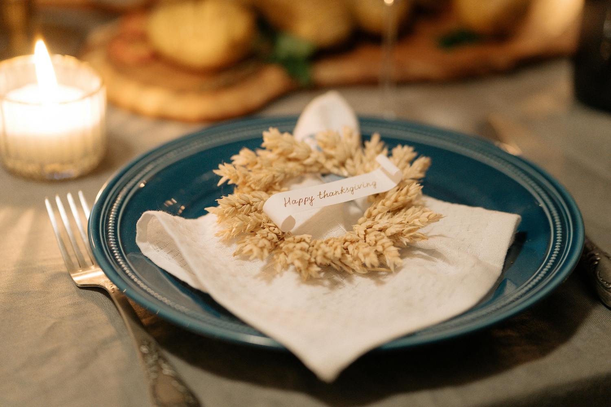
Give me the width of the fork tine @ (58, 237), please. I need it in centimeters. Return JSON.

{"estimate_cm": 0.3}

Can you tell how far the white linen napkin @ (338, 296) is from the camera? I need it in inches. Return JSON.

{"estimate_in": 16.1}

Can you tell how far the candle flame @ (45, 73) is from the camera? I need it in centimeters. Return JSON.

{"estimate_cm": 54.0}

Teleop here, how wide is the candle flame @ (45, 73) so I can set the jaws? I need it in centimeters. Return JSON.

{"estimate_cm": 1.2}

